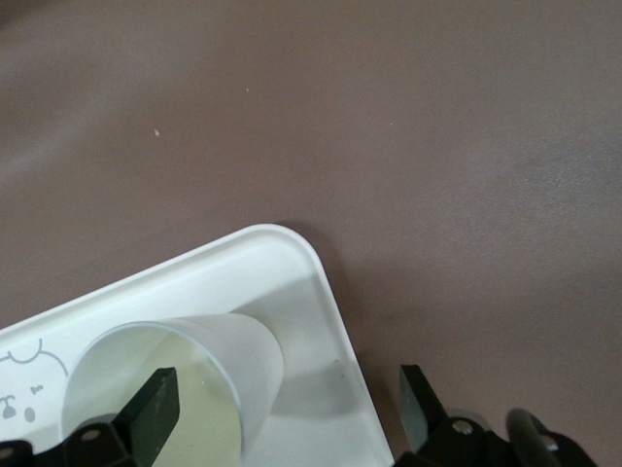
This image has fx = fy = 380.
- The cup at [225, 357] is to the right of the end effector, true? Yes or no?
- no
